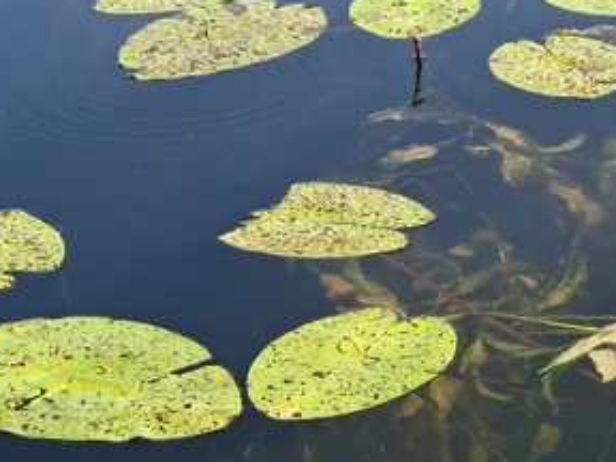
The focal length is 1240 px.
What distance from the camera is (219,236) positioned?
11.8ft

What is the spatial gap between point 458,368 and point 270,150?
123cm

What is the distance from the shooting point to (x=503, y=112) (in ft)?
13.2

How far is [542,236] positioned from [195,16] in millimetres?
1914

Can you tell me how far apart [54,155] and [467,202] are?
4.55ft

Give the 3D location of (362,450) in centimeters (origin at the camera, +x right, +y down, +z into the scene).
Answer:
(13, 50, 283)

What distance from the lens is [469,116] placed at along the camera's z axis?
4040mm

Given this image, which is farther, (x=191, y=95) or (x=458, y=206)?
(x=191, y=95)

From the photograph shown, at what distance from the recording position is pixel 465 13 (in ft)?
15.1

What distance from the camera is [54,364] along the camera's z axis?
10.2 ft

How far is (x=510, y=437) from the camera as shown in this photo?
111 inches

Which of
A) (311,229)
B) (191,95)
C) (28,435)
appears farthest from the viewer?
(191,95)

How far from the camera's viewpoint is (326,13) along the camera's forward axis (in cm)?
476

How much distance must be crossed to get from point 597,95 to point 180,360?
1.76m

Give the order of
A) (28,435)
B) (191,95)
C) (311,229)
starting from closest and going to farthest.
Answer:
(28,435), (311,229), (191,95)

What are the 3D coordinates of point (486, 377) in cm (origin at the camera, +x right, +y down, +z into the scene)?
(44, 36, 300)

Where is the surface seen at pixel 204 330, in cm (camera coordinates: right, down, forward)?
(-27, 26, 322)

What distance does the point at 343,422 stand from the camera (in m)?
2.90

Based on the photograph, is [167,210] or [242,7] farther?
[242,7]

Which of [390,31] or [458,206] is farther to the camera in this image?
[390,31]

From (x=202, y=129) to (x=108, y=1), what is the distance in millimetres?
1118

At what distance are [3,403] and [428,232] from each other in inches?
49.4

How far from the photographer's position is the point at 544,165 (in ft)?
12.3
